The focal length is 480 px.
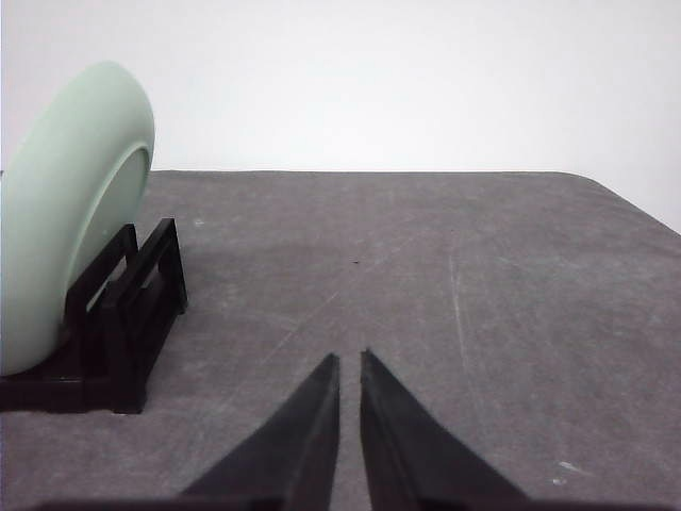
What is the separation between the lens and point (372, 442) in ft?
0.32

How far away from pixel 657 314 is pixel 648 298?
2.6 centimetres

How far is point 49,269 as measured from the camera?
0.23m

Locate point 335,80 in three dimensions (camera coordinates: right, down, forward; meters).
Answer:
(-0.019, -0.239, 0.664)

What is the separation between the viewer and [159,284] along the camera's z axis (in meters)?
0.35

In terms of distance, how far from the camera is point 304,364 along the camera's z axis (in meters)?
0.34

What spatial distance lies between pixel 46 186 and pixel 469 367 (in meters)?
0.27

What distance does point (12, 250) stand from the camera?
211 mm

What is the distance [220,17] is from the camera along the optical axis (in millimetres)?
618

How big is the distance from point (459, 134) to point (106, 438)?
597 millimetres

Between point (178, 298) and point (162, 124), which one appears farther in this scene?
point (162, 124)

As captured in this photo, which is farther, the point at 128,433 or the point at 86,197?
the point at 128,433

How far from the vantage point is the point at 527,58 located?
66.6 centimetres

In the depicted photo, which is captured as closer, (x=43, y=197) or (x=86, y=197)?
(x=43, y=197)

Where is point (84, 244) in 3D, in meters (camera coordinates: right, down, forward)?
(-0.142, -0.005, 0.259)

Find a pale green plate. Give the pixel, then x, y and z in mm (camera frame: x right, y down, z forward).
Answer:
(69, 203), at (-131, -24, 226)

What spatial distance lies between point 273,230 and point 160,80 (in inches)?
11.52

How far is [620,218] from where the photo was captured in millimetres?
587
